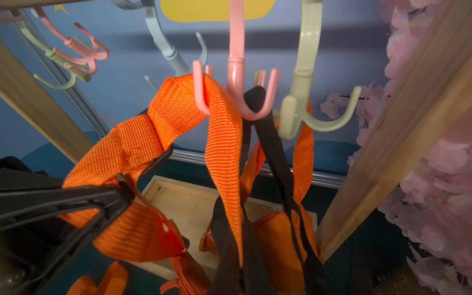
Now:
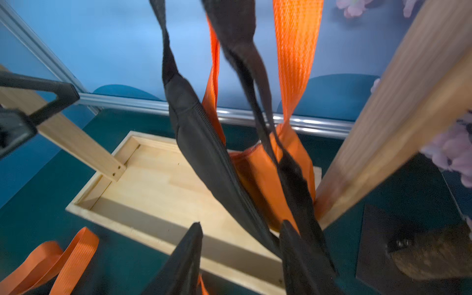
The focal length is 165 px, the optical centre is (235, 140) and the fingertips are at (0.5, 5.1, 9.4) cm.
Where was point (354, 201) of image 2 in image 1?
[339, 245]
